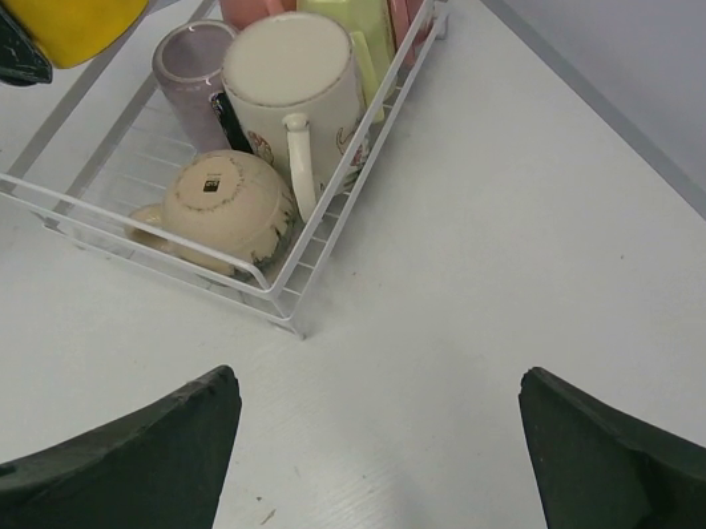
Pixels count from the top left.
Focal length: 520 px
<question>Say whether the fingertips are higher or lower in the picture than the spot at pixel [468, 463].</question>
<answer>higher</answer>
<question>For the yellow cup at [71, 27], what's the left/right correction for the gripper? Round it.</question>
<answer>left by 19 cm</answer>
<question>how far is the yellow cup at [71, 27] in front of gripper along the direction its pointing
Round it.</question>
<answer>26 cm</answer>
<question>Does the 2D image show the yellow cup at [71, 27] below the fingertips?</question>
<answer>no</answer>
